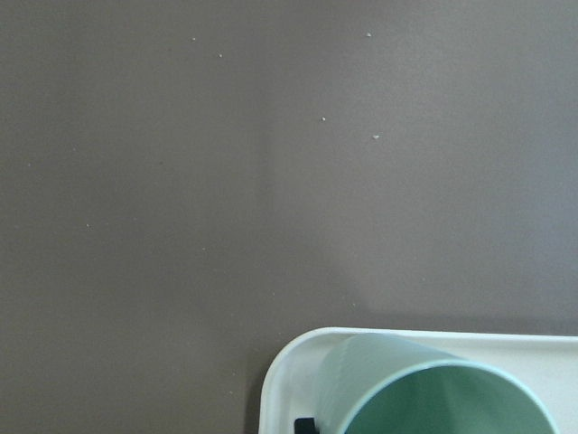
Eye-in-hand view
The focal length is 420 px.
Tell me the distance from the viewpoint to the point at 274,231. Roughly is fine.

The camera is 225 mm from the point at 274,231.

Could you estimate how far the point at 206,259 is from the camera? Roughly is fine.

About 219 mm.

Where along the depth axis is the point at 10,184, counting from the camera? Roughly is fine.

Looks like 213 mm.

How much distance separates the camera from the point at 14,264? Roughly is fine.

The point at 14,264 sits about 209 mm away.

Quick check: how far is the point at 14,264 from the point at 481,84? Roughly is fine.

My estimate is 273 mm.

The point at 319,36 — depth? Roughly is fine.

Roughly 240 mm.

what depth is the point at 348,43 at
Roughly is fine.

242 mm, roughly.

Can you tell how far the point at 481,84 is from the camera? Roughly is fine.

248 mm or so.

